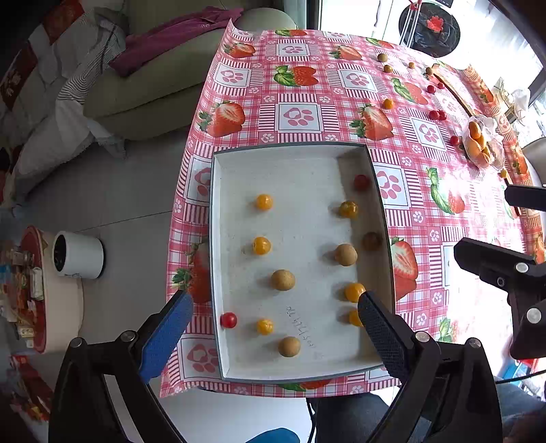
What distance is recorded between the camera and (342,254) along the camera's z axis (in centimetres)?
23.2

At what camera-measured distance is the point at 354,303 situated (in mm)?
240

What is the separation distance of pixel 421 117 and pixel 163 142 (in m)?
1.16

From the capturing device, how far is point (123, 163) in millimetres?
977

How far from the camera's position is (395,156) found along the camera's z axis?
0.928 feet

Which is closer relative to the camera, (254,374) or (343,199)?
(254,374)

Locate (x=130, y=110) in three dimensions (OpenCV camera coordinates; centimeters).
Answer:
(-63.8, -54.0, 64.9)

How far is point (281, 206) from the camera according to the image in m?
0.27

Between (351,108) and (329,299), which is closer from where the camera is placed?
(329,299)

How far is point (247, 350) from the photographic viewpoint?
0.24 meters

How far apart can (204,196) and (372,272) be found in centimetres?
24.6

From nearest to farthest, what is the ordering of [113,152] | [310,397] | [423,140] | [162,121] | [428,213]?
[310,397] → [428,213] → [423,140] → [162,121] → [113,152]

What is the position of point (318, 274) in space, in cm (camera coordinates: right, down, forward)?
(5.3, 5.1, 25.1)

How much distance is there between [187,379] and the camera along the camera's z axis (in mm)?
217

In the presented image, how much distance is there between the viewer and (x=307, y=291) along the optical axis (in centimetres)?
24.7

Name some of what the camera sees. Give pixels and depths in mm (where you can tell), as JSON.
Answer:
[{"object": "white cup", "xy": [78, 255]}, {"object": "sofa", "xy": [153, 78], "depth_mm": 560}, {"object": "shallow white tray", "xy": [273, 163], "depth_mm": 285}, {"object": "red tomato", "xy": [228, 320], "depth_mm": 231}]

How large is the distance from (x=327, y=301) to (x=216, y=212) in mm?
179

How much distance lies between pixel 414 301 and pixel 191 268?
30.9 centimetres
